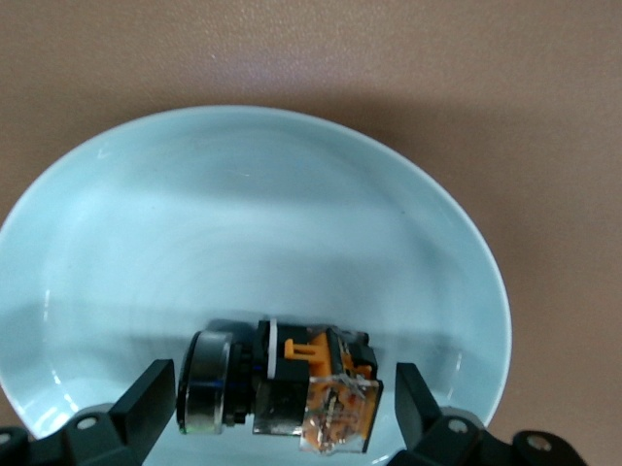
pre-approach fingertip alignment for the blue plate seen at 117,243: 6 cm to the left, then 6 cm up
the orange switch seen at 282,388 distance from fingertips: 4 cm
